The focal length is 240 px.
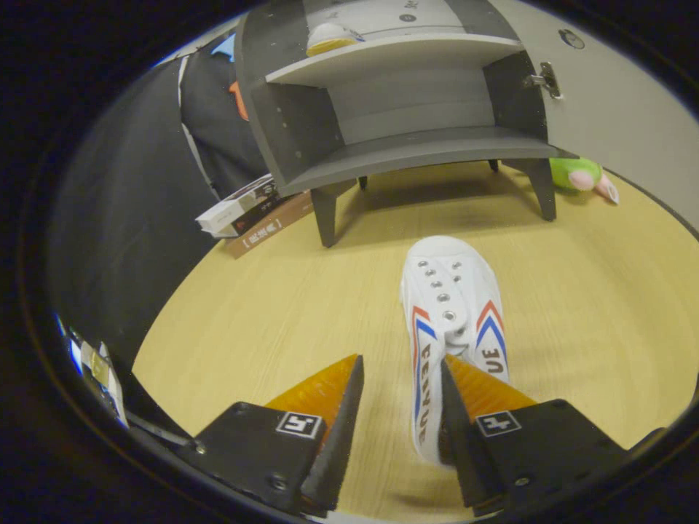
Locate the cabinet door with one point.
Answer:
(620, 131)

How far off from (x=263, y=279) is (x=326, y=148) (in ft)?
0.933

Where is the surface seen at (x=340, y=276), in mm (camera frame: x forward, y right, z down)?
(300, -12, 22)

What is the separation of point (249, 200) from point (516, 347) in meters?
0.551

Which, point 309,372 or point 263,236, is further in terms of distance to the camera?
point 263,236

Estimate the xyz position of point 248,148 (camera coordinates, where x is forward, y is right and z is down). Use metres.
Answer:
(0.734, -0.412, -0.490)

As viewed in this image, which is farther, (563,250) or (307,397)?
(563,250)

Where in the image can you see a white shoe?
(452,306)

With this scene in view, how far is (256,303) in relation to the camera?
320mm

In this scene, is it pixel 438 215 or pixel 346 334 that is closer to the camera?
pixel 346 334

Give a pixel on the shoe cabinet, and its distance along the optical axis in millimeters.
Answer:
[402, 109], 400 millimeters

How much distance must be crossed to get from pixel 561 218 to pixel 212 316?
0.586 meters

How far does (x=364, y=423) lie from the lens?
139 millimetres

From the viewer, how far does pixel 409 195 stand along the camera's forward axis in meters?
0.444

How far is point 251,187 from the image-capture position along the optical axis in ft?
1.781

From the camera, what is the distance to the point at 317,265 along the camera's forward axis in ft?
1.126

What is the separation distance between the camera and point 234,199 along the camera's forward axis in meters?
0.484

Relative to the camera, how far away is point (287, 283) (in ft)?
1.092

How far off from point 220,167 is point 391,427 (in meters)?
1.077

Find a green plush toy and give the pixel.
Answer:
[579,176]

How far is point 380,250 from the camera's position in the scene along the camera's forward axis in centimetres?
31.9
